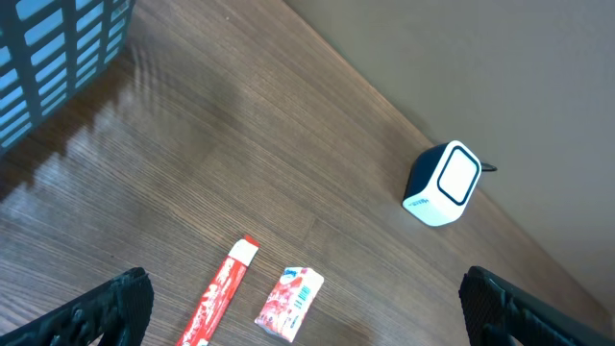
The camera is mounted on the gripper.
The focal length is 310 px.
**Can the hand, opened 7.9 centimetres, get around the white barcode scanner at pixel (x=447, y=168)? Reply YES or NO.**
NO

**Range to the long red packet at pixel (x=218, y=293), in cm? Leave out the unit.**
32.9

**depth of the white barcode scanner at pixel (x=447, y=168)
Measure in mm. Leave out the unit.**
493

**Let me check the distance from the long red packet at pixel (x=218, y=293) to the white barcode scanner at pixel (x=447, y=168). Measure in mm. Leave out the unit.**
380

